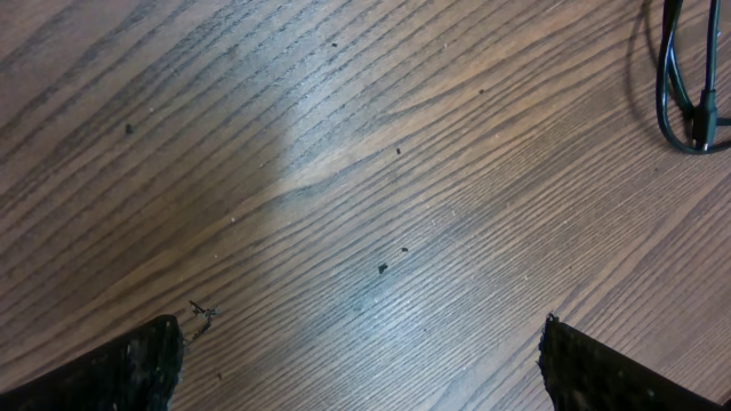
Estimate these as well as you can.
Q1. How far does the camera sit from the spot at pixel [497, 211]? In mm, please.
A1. approx. 216mm

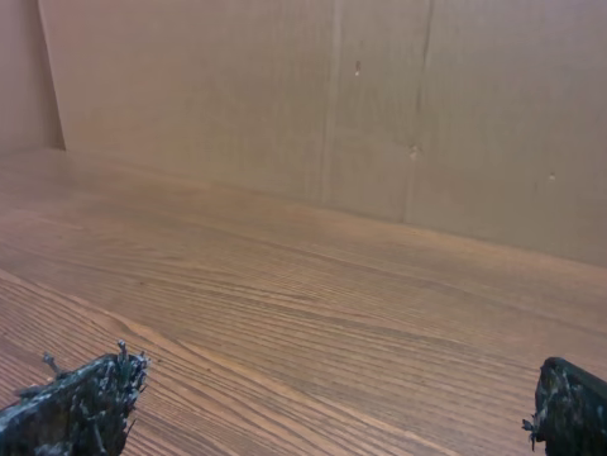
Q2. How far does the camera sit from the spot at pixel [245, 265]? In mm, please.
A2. approx. 525mm

